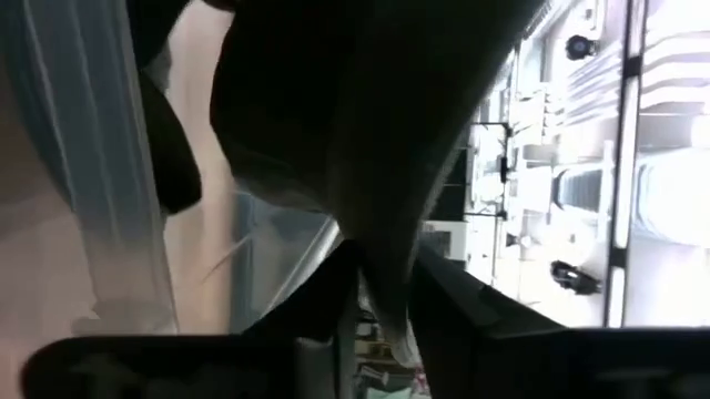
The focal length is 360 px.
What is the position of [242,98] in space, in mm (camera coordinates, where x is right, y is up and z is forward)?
(-34, 30, 110)

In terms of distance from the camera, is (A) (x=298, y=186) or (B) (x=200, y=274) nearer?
(A) (x=298, y=186)

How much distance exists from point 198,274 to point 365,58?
317 mm

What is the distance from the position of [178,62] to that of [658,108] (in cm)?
293.0

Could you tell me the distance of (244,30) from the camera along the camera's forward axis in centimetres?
10.4

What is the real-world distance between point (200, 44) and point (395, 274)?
318 millimetres

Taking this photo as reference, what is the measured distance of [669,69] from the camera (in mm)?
2232

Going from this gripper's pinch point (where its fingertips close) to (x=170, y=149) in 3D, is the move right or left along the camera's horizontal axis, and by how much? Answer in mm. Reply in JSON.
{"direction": "left", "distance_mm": 120}

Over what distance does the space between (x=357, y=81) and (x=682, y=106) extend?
304.6 centimetres

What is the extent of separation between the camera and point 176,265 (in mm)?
310

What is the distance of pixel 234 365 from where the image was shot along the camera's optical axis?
0.034 m

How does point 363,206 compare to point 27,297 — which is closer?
point 363,206

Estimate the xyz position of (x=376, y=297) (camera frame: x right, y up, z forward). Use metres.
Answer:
(0.006, -0.028, 0.100)

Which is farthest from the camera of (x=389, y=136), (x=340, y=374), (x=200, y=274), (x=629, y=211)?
(x=629, y=211)

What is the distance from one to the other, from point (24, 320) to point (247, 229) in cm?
24.4

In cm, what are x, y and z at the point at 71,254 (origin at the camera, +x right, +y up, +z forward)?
(-16.7, -3.4, 21.2)

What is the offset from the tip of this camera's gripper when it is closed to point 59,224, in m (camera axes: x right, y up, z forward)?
(-0.179, 0.003, 0.095)

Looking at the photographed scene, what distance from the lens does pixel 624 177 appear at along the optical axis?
7.383 feet

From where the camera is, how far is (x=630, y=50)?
225.0 centimetres

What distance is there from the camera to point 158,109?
0.199m

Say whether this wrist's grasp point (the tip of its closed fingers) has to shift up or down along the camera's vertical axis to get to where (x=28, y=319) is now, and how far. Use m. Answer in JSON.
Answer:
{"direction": "down", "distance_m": 0.047}

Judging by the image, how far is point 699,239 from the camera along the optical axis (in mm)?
1988

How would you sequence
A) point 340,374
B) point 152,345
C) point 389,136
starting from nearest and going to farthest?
point 152,345
point 340,374
point 389,136

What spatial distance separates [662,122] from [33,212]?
3066mm

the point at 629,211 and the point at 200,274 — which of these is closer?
the point at 200,274

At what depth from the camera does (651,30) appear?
2217 mm

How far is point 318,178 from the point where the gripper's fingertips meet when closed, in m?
0.032
